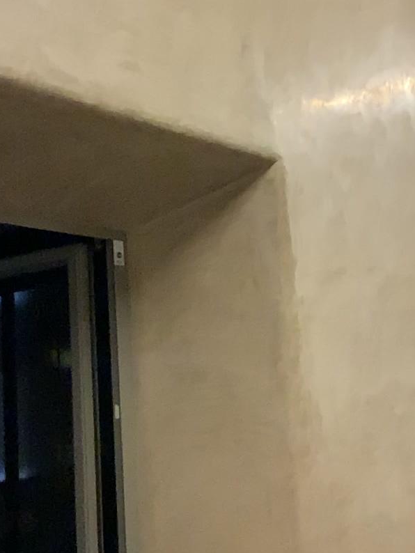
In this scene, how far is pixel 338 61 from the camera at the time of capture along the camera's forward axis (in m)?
4.29

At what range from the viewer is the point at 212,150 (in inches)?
143

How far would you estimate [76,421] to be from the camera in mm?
3943

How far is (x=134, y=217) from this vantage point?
3.90 m

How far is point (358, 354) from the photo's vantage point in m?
4.07

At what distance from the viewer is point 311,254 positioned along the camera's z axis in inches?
154

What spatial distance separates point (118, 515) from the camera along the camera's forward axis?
388cm

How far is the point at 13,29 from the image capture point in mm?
2916
